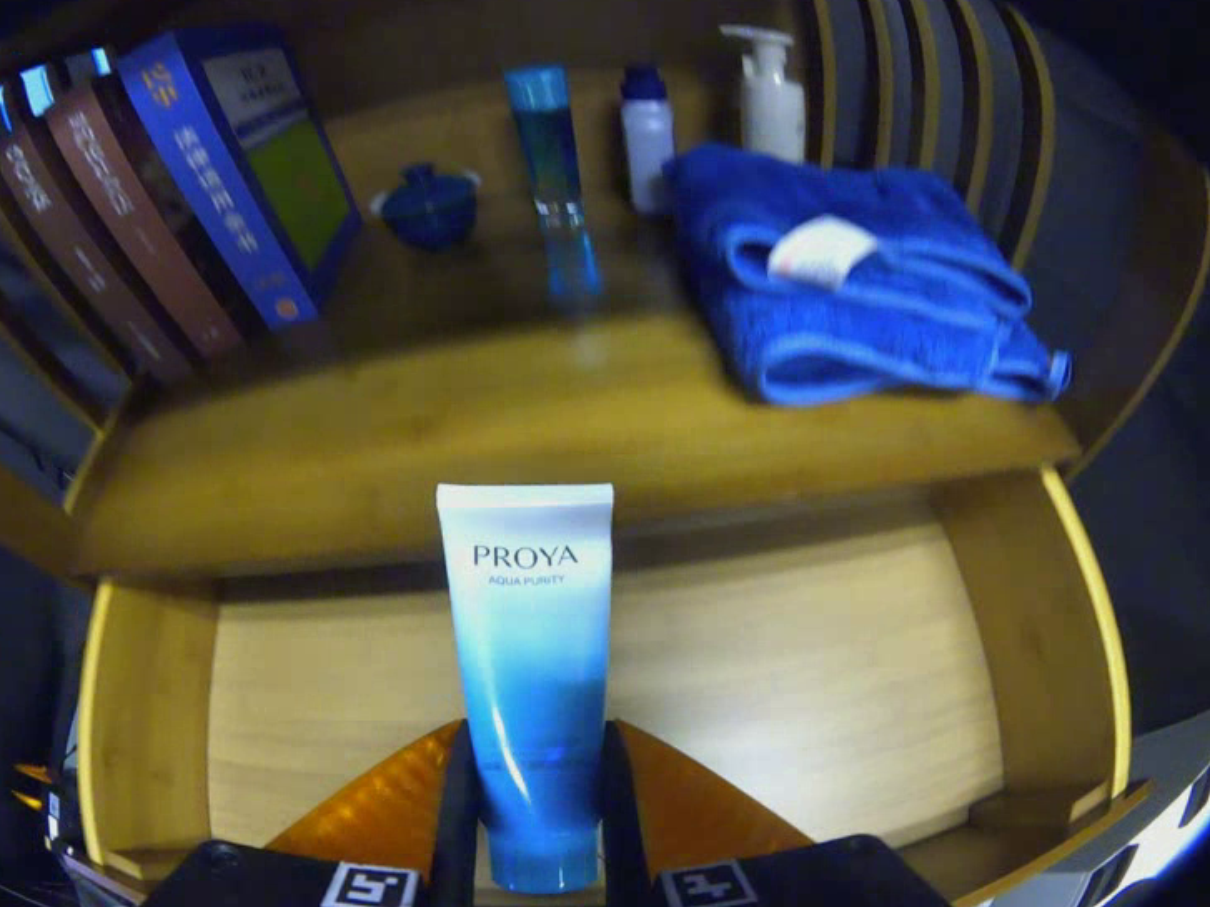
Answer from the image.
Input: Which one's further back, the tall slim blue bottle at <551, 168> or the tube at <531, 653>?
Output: tall slim blue bottle
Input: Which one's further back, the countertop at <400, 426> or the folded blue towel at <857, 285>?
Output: countertop
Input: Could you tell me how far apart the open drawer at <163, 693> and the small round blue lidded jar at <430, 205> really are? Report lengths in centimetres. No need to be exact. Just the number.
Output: 37
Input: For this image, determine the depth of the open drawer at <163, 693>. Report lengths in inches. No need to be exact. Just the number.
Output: 10
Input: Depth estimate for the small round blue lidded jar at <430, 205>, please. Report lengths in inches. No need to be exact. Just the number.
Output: 11
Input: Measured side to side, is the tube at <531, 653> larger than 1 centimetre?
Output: Yes
